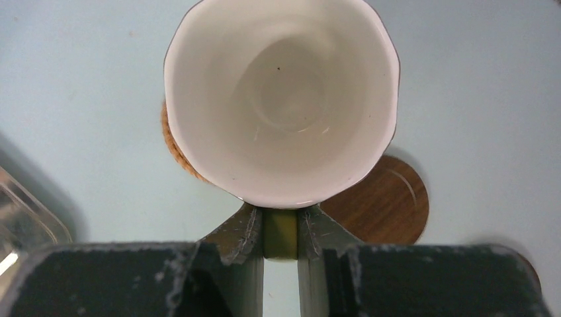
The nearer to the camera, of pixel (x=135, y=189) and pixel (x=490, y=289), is pixel (x=490, y=289).
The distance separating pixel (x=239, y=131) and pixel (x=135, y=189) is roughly 6in.
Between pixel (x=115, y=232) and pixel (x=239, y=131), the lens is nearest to pixel (x=239, y=131).
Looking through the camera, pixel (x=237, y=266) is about 2in away.
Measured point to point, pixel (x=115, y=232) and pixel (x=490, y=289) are 10in apart.
